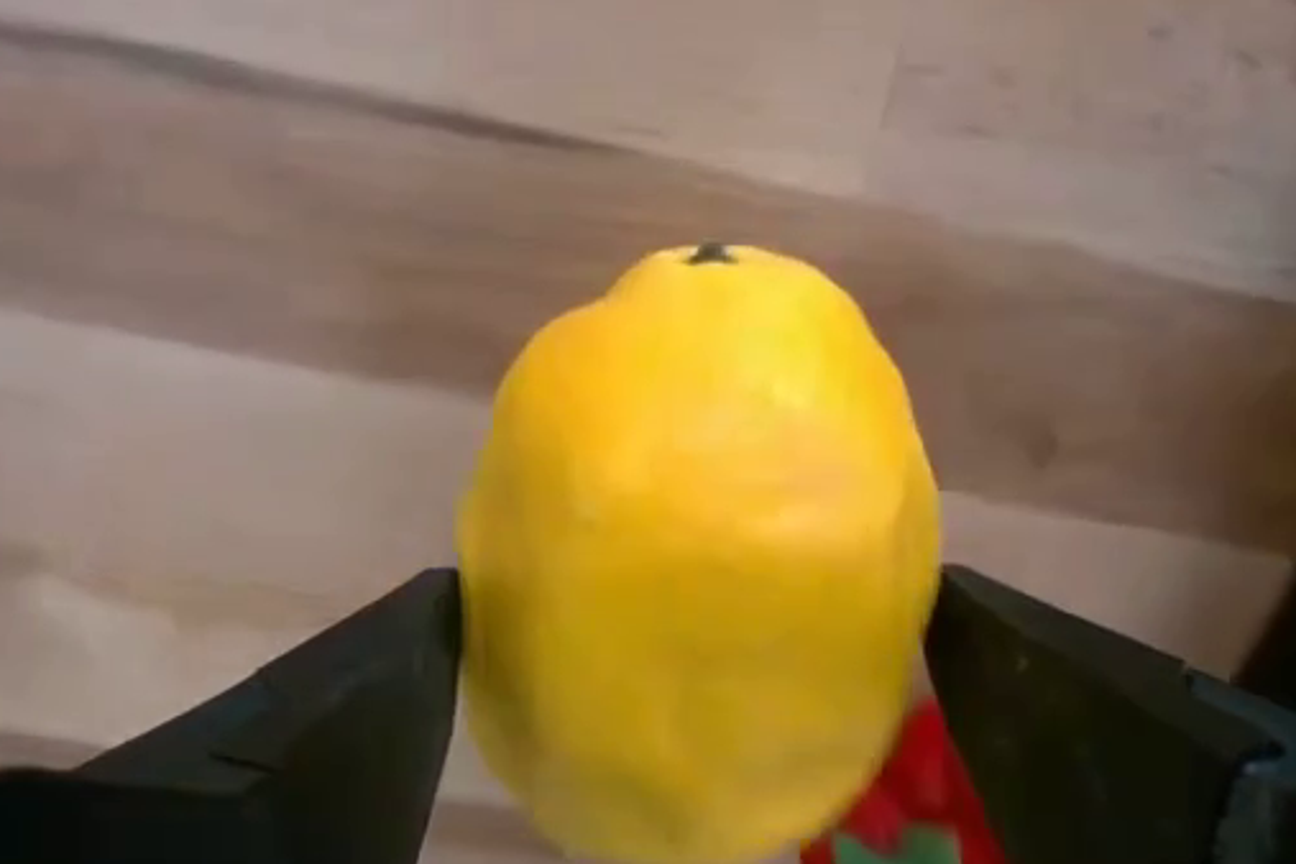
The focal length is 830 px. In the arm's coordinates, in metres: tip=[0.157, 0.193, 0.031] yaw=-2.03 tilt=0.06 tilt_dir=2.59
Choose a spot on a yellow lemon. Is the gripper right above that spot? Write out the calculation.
Yellow lemon: pixel (694, 550)
Where the gripper would land: (713, 603)
Error right in the picture ≈ -0.004 m
Error up in the picture ≈ 0.018 m
Picture right, in the arm's axes = (cos(yaw), sin(yaw)) = (cos(-2.03), sin(-2.03)) = (-0.443, -0.896)
Picture up, in the arm's axes = (-sin(yaw), cos(yaw)) = (0.896, -0.443)
Move = error right · picture right + error up · picture up = -0.004 · (-0.443, -0.896) + 0.018 · (0.896, -0.443) = (0.018, -0.004) m
Goal = tip + move = (0.157, 0.193) + (0.018, -0.004) = (0.175, 0.189) m
Length of the move = √(0.018² + (-0.004)²) = 0.018 m
Lined up (within 0.02 m)? 0.018 < 0.02, so yes
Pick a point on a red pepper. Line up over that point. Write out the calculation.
Red pepper: pixel (898, 857)
Where the gripper would land: (713, 603)
Error right in the picture ≈ 0.036 m
Error up in the picture ≈ -0.061 m
Picture right, in the arm's axes = (cos(yaw), sin(yaw)) = (cos(-2.03), sin(-2.03)) = (-0.443, -0.896)
Picture up, in the arm's axes = (-sin(yaw), cos(yaw)) = (0.896, -0.443)
Move = error right · picture right + error up · picture up = 0.036 · (-0.443, -0.896) + (-0.061) · (0.896, -0.443) = (-0.071, -0.005) m
Goal = tip + move = (0.157, 0.193) + (-0.071, -0.005) = (0.086, 0.188) m
Length of the move = √((-0.071)² + (-0.005)²) = 0.071 m
Already lined up (within 0.02 m)? 0.071 ≥ 0.02, so no
